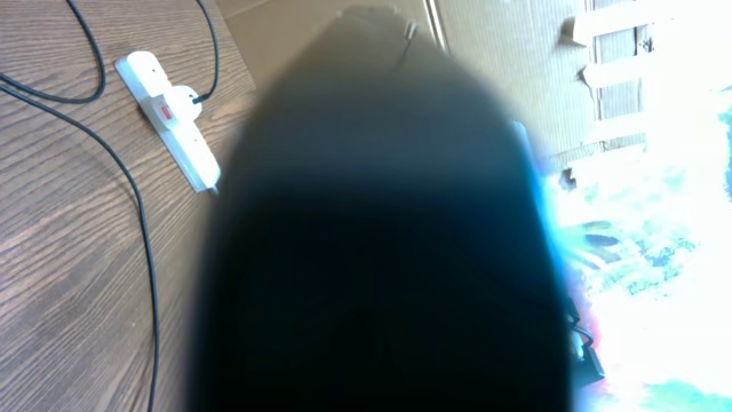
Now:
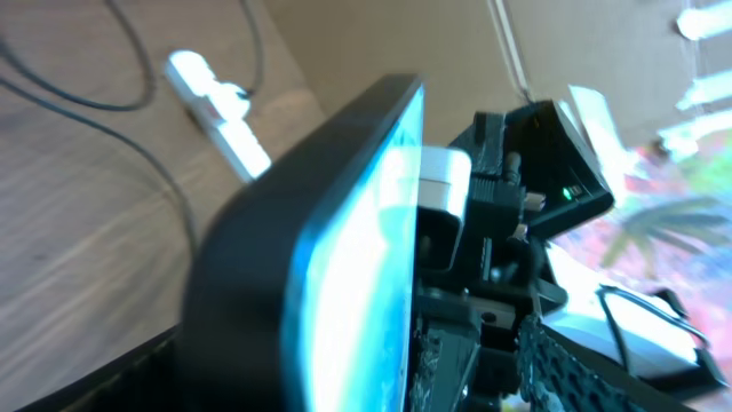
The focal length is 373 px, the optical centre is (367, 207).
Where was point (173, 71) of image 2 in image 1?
[128, 69]
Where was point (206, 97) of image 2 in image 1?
[161, 97]
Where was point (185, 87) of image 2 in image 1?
[139, 86]
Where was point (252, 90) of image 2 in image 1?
[205, 94]
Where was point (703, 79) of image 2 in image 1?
[602, 121]
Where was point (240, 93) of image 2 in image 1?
[193, 96]
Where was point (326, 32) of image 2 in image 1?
[280, 45]
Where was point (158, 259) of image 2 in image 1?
[103, 252]
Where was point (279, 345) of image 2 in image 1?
moved
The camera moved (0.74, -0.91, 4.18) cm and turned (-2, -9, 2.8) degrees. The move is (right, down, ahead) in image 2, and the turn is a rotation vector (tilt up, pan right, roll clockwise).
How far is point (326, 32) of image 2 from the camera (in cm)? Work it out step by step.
Match in image 1: (280, 45)
Lens distortion: small
Corrected for the turn = (280, 45) rotated by (2, 9, -2.8) degrees = (331, 37)
Disparity in x = 331 − 326 = 5 px, too small to triangulate
Depth ≈ 82.1 cm
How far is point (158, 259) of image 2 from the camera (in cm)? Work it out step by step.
Match in image 1: (103, 252)
Lens distortion: small
Corrected for the turn = (103, 252) rotated by (2, 9, -2.8) degrees = (185, 246)
Disparity in x = 185 − 158 = 27 px
Pixels from centre = 185 − 367 = -182 px
Depth = (focal length × move right − pixels from centre × move ahead) / disparity = (373 × 0.74 − (-182) × 4.18) / 27 = (276.02 − (-760.76)) / 27 = 1036.78 / 27 = 38.4 cm
